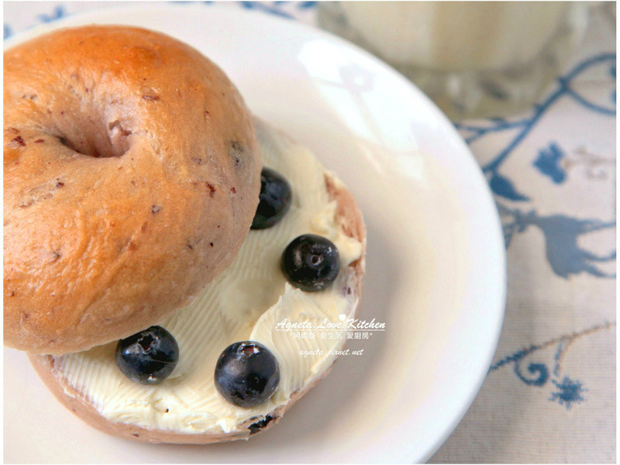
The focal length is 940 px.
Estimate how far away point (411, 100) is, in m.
0.30
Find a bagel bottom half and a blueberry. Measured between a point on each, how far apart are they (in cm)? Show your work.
Bagel bottom half: pixel (231, 322), depth ≈ 24.2 cm
Blueberry: pixel (246, 373), depth ≈ 22.5 cm
Offset in the image plane ≈ 1.2 cm
Depth offset = 24.2 - 22.5 = 1.7 cm
Total distance = √(offset in the image plane² + depth offset²) = √(1.2² + 1.7²) = 2.1 cm
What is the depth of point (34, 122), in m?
0.23
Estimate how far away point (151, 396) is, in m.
0.23
